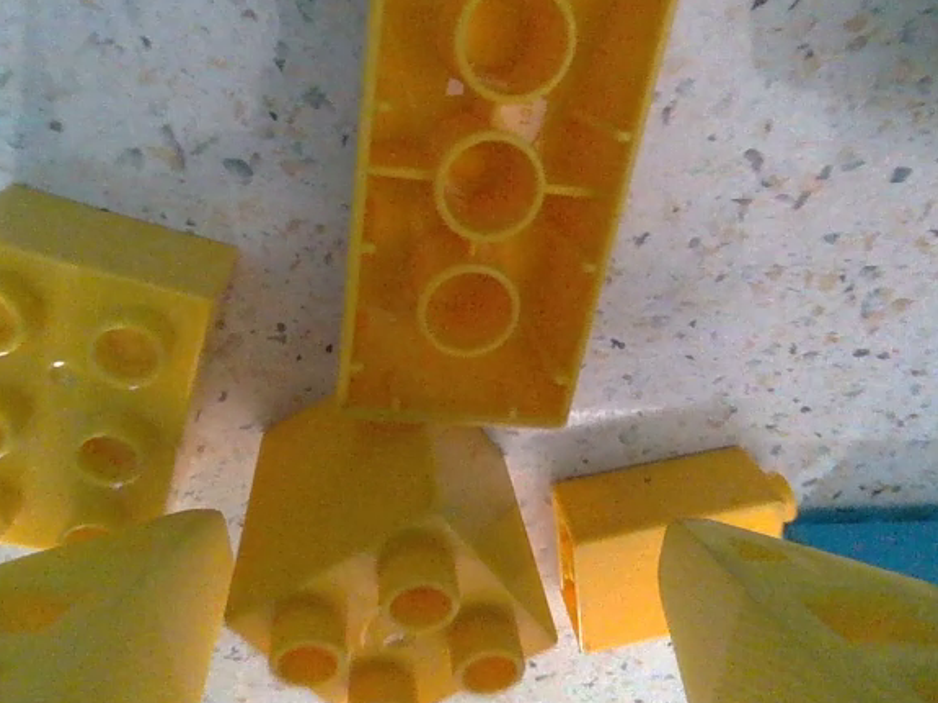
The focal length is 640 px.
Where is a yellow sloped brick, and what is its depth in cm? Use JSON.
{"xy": [387, 553], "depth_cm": 7.5}
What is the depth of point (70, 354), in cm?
7.9
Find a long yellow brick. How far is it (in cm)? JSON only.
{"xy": [509, 170], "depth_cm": 7.6}
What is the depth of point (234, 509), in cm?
11.8
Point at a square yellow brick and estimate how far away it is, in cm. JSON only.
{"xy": [69, 366], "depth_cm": 8.0}
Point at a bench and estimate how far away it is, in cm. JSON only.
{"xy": [827, 219], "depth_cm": 10.3}
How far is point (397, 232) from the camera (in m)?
0.083
